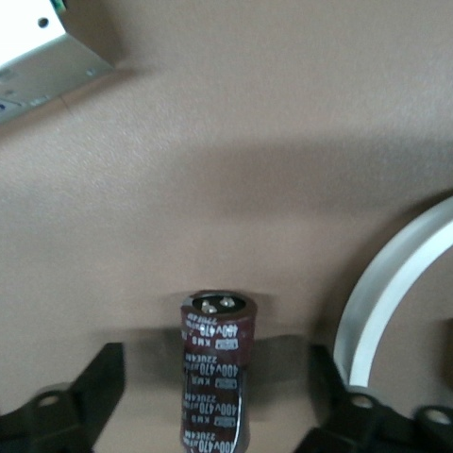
- gap fingertips the dark capacitor located at column 215, row 363 (inches): 1.3
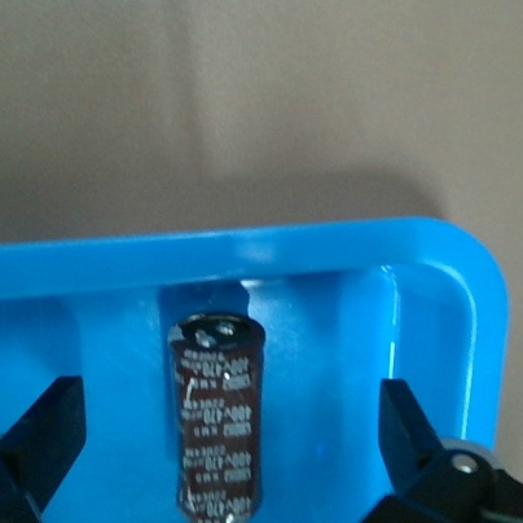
- gap fingertips the dark brown capacitor located at column 218, row 420 (inches): 0.7
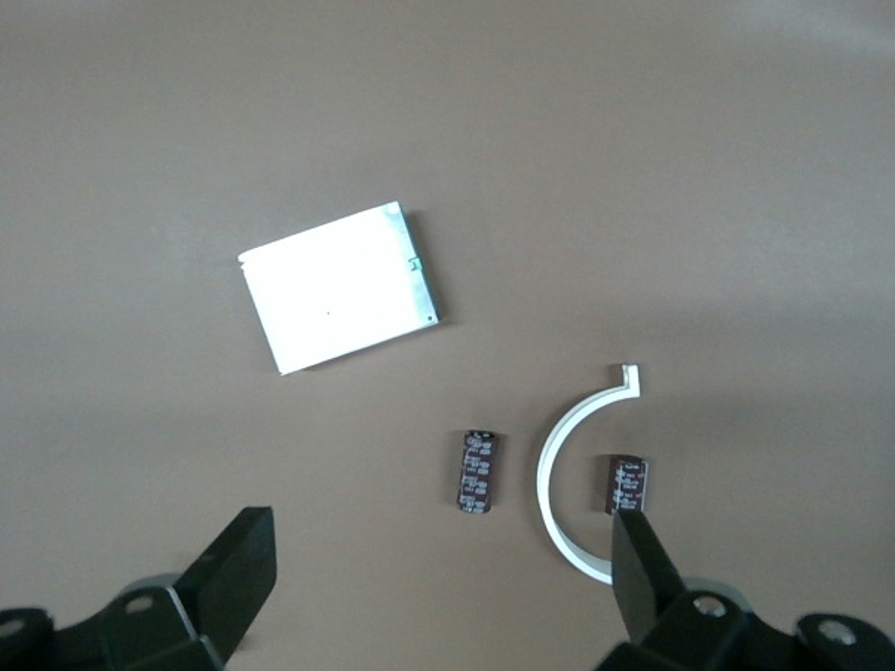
- gap fingertips the capacitors located at column 475, row 471 (inches): 11.8
